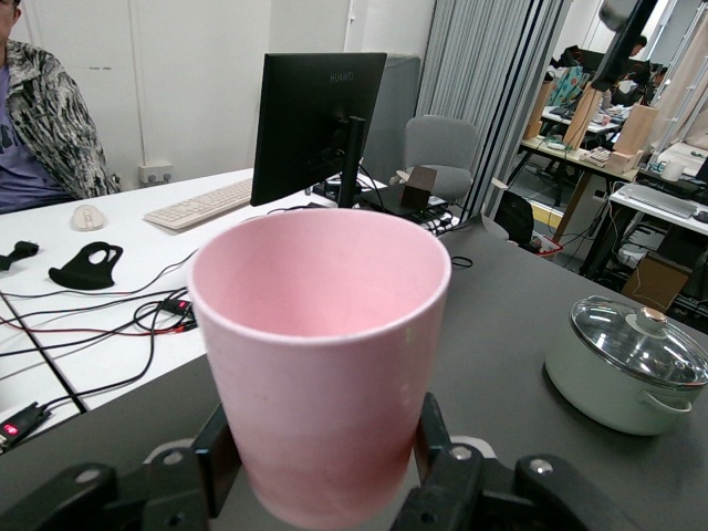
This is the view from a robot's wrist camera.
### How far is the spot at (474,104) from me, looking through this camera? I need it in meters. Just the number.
2.36

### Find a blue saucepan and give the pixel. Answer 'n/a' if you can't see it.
n/a

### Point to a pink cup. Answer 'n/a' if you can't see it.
(321,354)

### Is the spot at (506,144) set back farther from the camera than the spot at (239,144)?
No

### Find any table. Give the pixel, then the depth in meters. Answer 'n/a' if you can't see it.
(508,332), 0.95 metres

